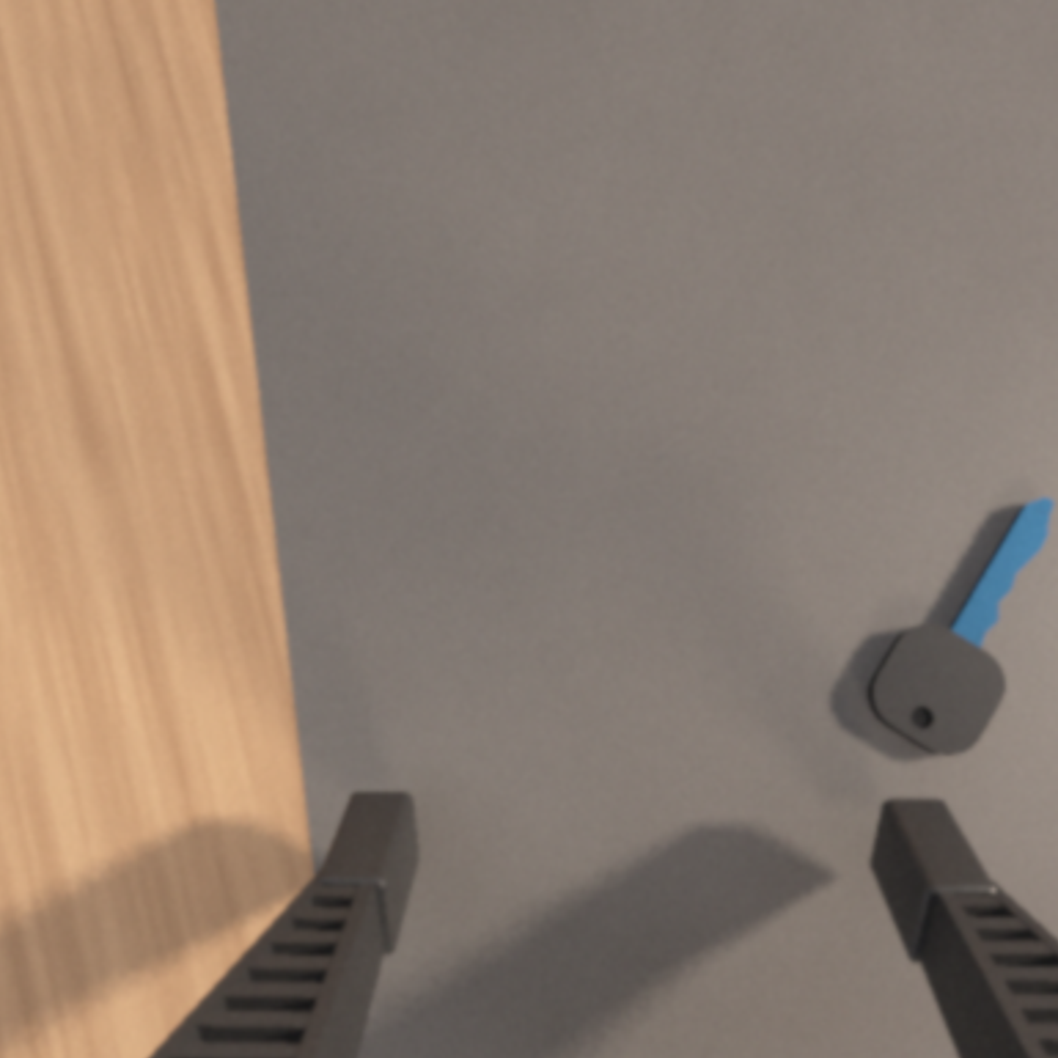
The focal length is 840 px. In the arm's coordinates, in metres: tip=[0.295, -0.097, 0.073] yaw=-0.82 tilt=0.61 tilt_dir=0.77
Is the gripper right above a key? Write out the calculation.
Key: pixel (957, 655)
Going straight down, the gripper lands at: (641, 823)
Gap right in the picture ≈ 0.056 m
Gap up in the picture ≈ 0.031 m
Picture right, in the arm's axes = (cos(yaw), sin(yaw)) = (cos(-0.82), sin(-0.82)) = (0.682, -0.731)
Picture up, in the arm's axes = (-sin(yaw), cos(yaw)) = (0.731, 0.682)
Move = gap right × picture right + gap up × picture up = 0.056 × (0.682, -0.731) + 0.031 × (0.731, 0.682) = (0.061, -0.020) m
Goal = tip + move = (0.295, -0.097) + (0.061, -0.020) = (0.356, -0.117) m
Length of the move = √(0.061² + (-0.020)²) = 0.064 m
Lined up (within 0.02 m)? 0.064 ≥ 0.02, so no
